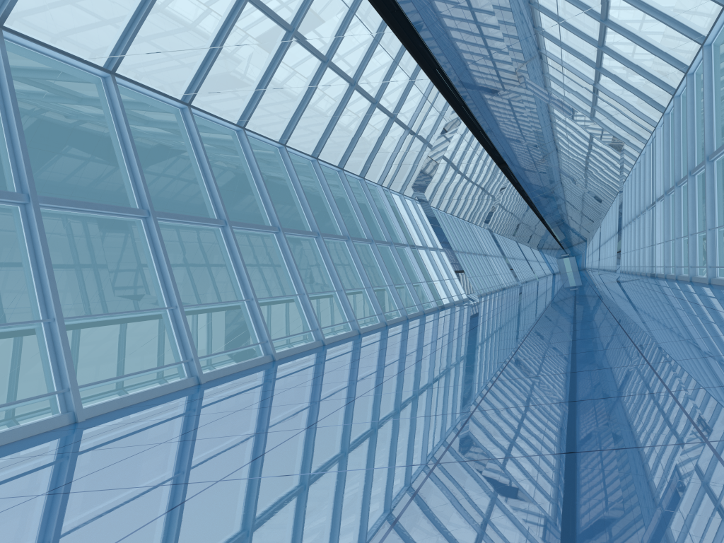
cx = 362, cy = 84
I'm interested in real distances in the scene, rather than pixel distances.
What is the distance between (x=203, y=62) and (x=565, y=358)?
5.94m

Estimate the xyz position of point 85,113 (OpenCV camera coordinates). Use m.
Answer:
(-22.03, 2.28, 47.77)

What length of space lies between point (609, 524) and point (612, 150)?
67.5ft

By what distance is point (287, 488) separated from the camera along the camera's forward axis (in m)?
2.41

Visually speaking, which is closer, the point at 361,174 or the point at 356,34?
the point at 356,34

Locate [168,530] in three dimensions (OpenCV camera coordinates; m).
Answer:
(-0.69, 1.58, 2.12)

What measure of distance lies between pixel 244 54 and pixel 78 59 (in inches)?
99.2

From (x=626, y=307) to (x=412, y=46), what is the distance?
16.1 ft

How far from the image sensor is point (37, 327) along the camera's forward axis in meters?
42.8

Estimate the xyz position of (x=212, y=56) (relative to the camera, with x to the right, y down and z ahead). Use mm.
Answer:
(-2056, -386, 8230)

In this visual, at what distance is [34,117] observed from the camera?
48.7 m

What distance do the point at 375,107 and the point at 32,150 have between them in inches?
1808

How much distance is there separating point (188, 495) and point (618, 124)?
1630 centimetres

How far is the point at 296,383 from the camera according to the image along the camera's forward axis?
5.84m

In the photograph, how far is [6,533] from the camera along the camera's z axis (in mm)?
2402

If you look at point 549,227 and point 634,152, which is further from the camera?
point 549,227

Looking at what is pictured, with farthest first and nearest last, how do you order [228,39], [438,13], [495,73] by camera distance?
[495,73] → [228,39] → [438,13]

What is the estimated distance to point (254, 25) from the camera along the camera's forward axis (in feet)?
23.1

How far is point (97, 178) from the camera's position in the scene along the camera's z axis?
45.1 metres

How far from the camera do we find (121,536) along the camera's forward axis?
2.14 m

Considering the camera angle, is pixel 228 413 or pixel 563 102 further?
pixel 563 102

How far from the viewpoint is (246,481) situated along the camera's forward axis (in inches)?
102

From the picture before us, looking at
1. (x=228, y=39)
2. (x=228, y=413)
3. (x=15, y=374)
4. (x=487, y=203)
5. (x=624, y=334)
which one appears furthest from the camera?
(x=15, y=374)
